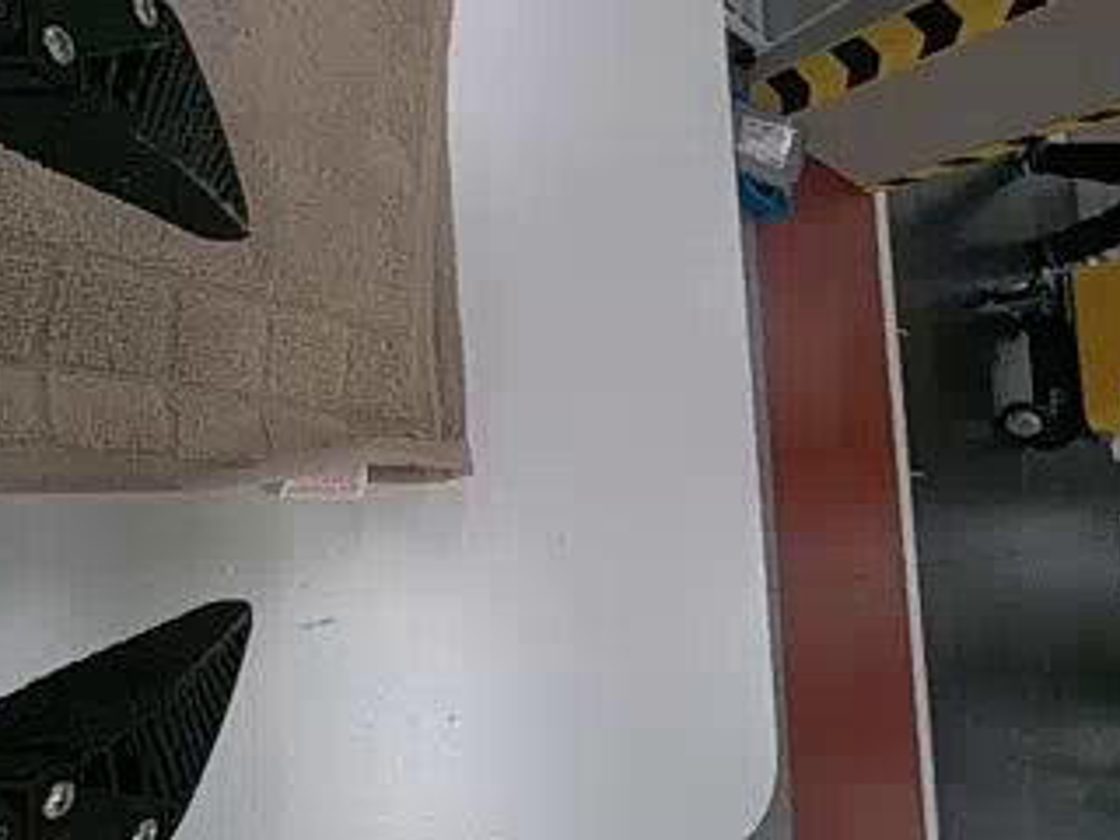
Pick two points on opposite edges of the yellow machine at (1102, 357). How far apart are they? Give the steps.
Actual size ≈ 71.0 cm
Edge pixels: (1094, 267), (1110, 431)
Size in the image = √((1110 - 1094)² + (431 - 267)²) = 165 px
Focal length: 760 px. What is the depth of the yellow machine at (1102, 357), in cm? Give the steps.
Depth = focal length × actual size / size in the image = 760 × 71.0 / 165 = 327.0 cm
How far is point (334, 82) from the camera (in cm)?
26.0
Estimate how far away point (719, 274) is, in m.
0.441
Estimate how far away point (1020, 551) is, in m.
3.534
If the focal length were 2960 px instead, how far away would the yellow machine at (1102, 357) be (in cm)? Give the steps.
Depth = focal length × actual size / size in the image = 2960 × 71.0 / 165 = 1273.7 cm
